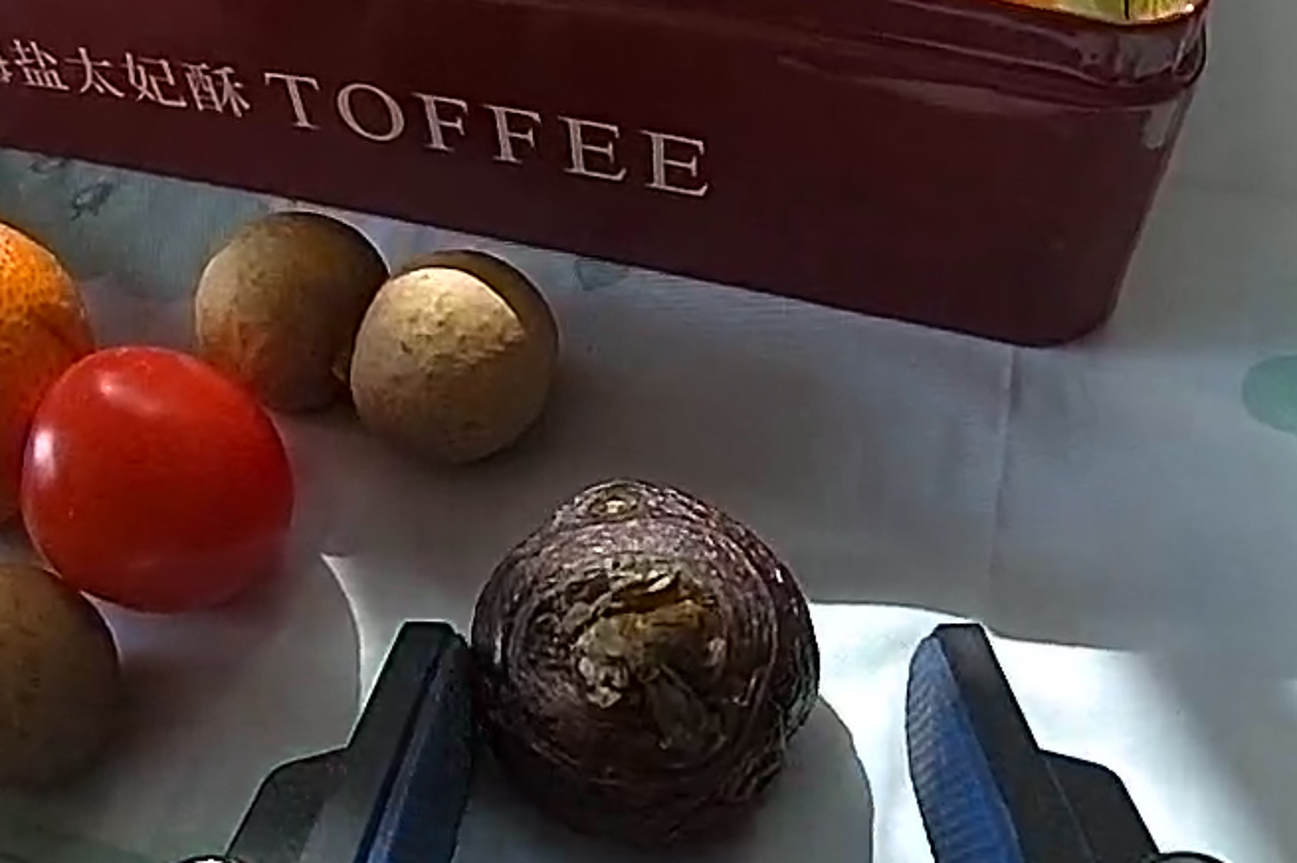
open gripper how much for the dark wrinkled round fruit located at (646, 650)? -> roughly 32 mm
How far off is the dark wrinkled round fruit located at (646, 650) from whoever took this picture? -> It's 107 mm away.
